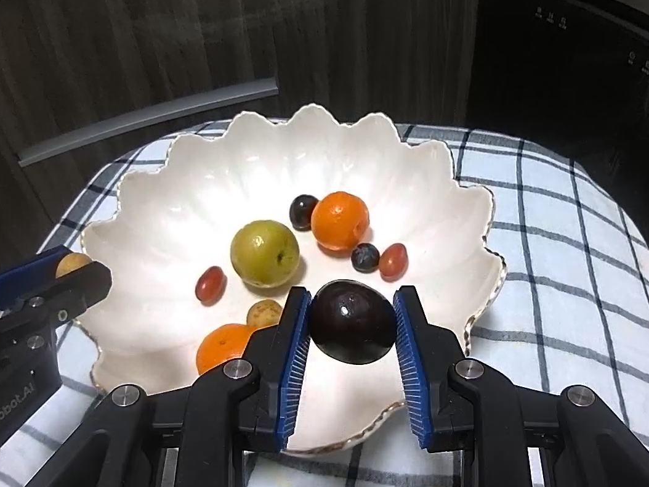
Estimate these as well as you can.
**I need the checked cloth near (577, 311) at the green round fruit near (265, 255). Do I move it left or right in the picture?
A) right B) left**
B) left

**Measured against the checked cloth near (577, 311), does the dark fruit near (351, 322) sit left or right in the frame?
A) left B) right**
A) left

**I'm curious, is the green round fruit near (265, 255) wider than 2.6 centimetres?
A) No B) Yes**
B) Yes

